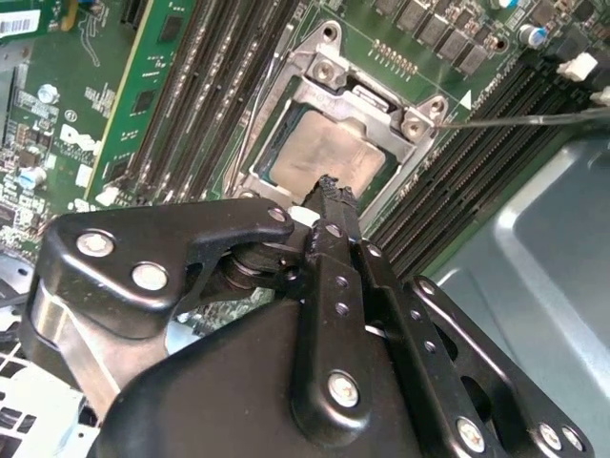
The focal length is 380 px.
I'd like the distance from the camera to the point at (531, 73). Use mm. 155 mm
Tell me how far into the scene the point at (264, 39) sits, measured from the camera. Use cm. 15.0 cm
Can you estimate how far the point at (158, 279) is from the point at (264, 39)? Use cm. 11.8 cm
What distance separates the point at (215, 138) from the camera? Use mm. 172 mm
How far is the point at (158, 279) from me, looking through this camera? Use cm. 6.9 cm
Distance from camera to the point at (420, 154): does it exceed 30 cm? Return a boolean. false
